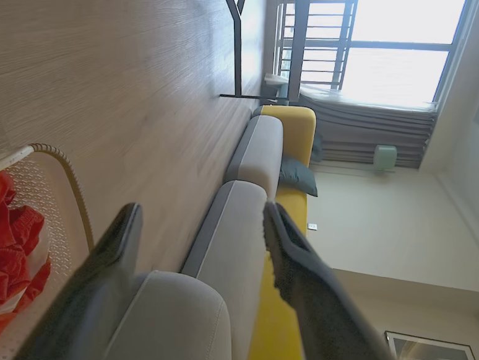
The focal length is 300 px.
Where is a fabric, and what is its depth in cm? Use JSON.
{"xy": [254, 166], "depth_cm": 210.5}
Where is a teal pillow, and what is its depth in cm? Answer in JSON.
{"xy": [297, 178], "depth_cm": 281.9}
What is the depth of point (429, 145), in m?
3.286
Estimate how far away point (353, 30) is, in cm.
325.2
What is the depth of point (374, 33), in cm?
320.1
